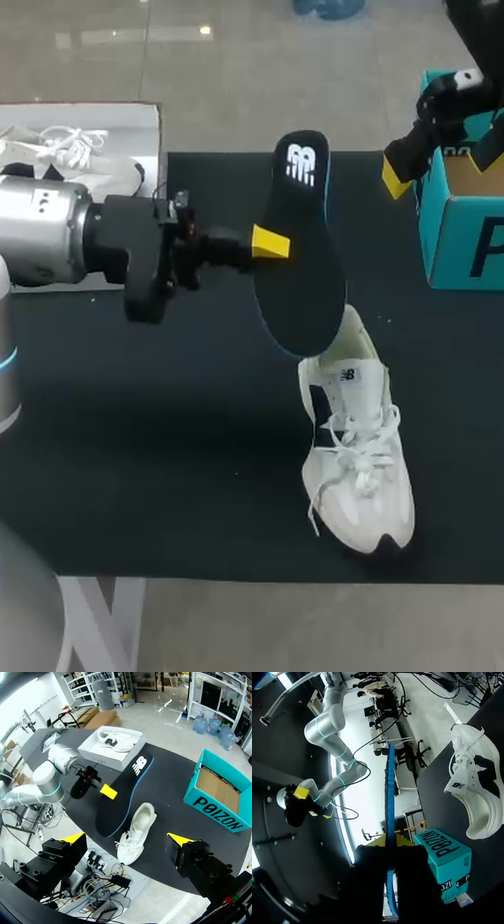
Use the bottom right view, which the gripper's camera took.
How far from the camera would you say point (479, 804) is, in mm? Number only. 163
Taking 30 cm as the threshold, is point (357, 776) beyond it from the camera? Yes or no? Yes.
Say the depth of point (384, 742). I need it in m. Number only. 2.872
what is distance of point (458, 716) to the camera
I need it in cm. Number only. 75.4
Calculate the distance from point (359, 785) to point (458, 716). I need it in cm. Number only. 304.8
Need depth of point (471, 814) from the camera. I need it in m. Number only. 0.178
